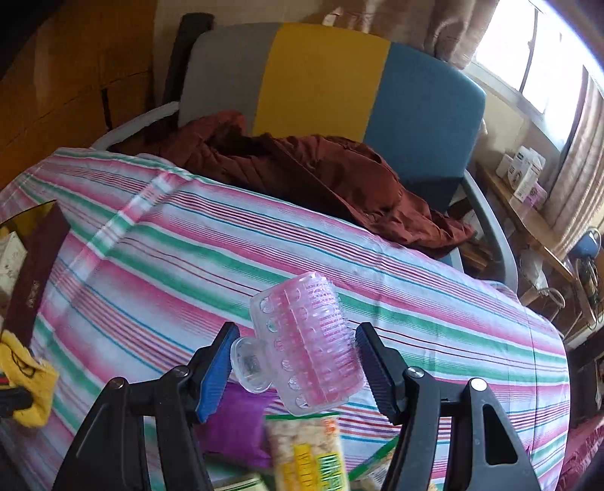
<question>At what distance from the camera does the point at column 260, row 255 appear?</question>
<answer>Approximately 0.244 meters.</answer>
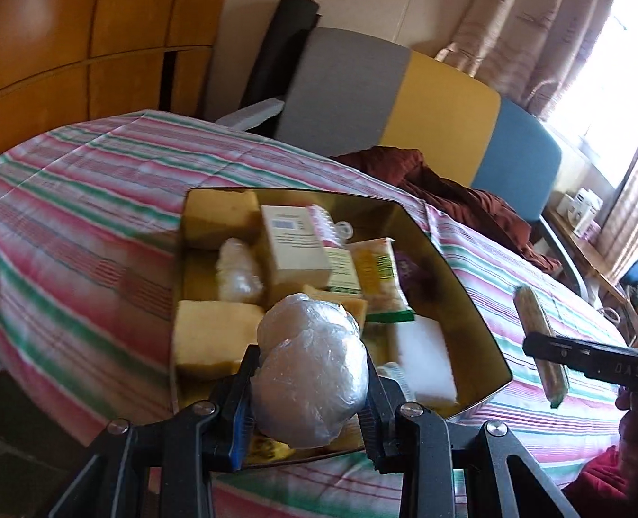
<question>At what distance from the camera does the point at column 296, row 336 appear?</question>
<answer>Approximately 0.095 meters.</answer>
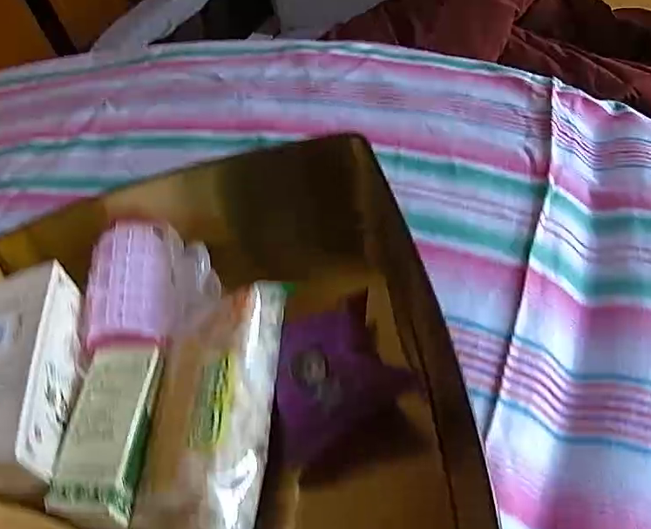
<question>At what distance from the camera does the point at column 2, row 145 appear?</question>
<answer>Approximately 0.440 meters.</answer>
